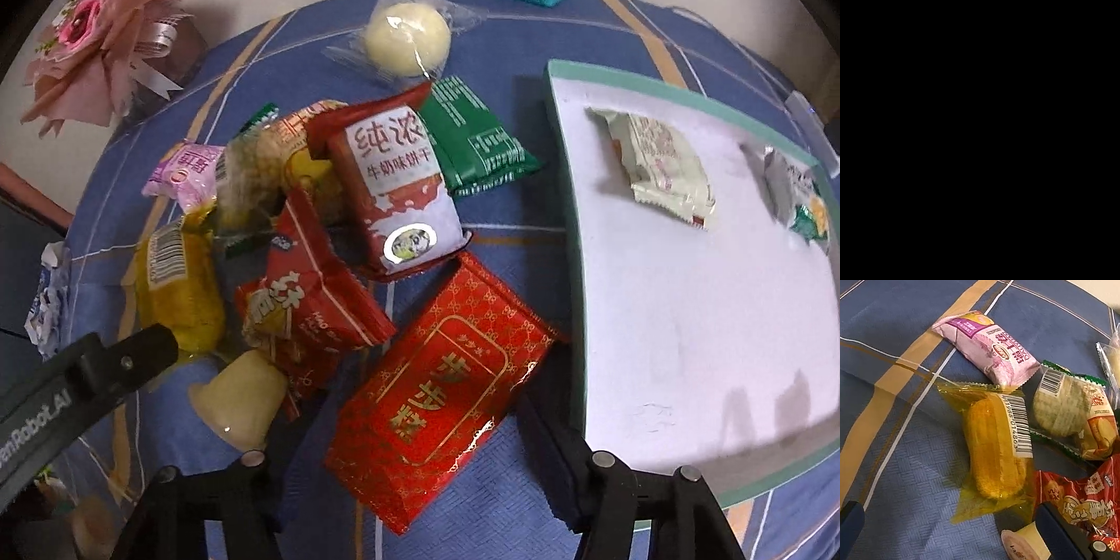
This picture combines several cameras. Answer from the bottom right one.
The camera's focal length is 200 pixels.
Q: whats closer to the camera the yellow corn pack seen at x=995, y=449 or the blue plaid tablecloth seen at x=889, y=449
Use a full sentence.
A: Measured from the camera, the closer of the yellow corn pack seen at x=995, y=449 and the blue plaid tablecloth seen at x=889, y=449 is the yellow corn pack.
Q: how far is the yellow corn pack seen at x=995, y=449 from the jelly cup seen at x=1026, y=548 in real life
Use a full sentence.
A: As the crow flies, the jelly cup seen at x=1026, y=548 to the yellow corn pack seen at x=995, y=449 is 0.072 meters.
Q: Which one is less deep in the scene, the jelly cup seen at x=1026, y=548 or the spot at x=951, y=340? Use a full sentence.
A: In the depth comparison of the jelly cup seen at x=1026, y=548 and the spot at x=951, y=340, the closer one is the jelly cup seen at x=1026, y=548.
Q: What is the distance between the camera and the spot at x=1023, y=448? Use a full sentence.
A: Seen from the camera, the spot at x=1023, y=448 lies at a depth of 0.130 meters.
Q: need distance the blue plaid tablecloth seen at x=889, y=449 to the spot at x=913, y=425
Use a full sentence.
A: The real-world distance between the blue plaid tablecloth seen at x=889, y=449 and the spot at x=913, y=425 is approximately 0.029 meters.
